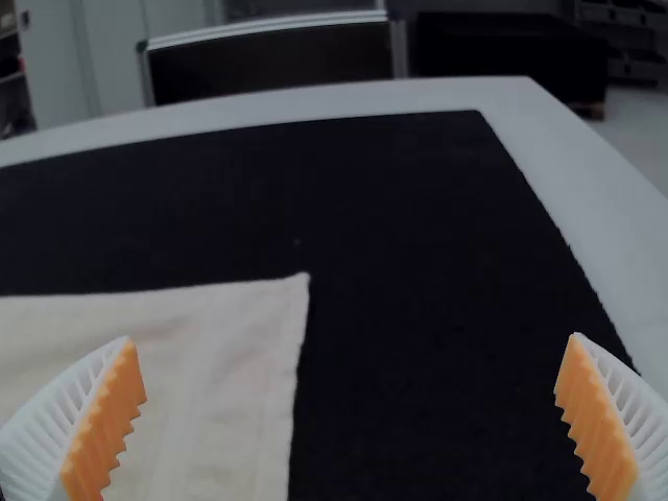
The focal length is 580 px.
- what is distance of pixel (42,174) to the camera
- That's 79.4 cm.
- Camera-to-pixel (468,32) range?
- About 276.5 cm.
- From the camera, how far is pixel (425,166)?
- Roughly 66.2 cm.
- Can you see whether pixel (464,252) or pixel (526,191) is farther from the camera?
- Pixel (526,191), I'd say.
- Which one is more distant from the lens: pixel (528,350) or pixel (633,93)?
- Pixel (633,93), it's more distant.
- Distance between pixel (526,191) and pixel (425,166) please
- It comes to 12.9 cm.
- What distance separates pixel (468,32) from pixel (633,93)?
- ~157.1 cm
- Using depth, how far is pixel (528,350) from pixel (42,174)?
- About 76.1 cm, straight-line.
